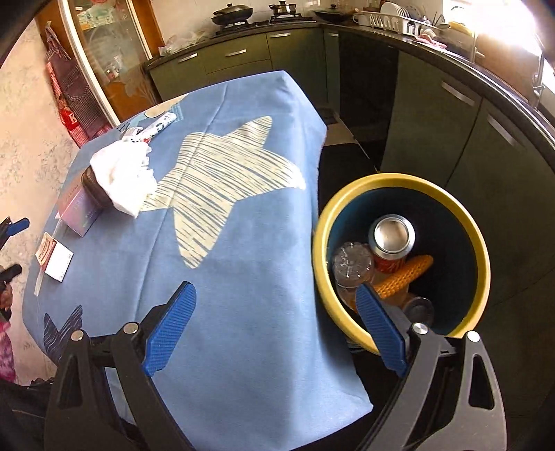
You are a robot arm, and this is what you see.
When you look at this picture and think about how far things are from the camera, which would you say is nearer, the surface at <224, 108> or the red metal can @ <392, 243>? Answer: the red metal can @ <392, 243>
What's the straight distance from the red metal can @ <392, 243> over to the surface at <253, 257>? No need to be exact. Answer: 181 millimeters
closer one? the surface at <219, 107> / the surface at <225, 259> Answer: the surface at <225, 259>
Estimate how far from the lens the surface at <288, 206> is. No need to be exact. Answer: 192 millimeters
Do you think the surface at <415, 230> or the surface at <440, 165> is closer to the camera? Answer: the surface at <415, 230>
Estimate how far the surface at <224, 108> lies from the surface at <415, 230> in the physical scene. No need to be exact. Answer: 379 millimeters
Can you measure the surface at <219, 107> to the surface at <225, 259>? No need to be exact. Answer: 299 millimeters
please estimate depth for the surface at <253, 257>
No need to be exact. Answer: 169 millimeters
